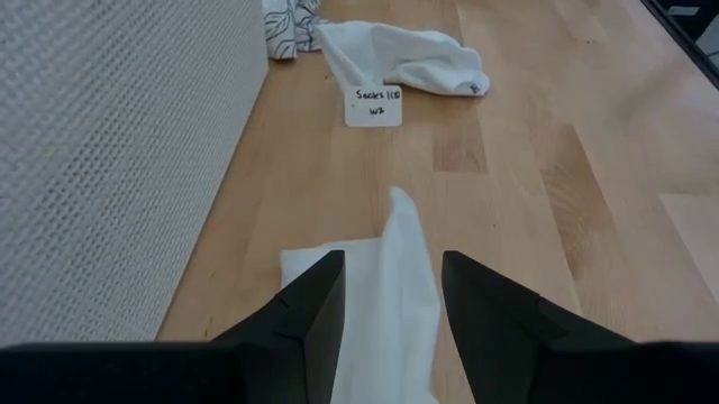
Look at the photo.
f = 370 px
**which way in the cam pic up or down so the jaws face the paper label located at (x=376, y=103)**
up

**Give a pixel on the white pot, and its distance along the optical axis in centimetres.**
Not visible

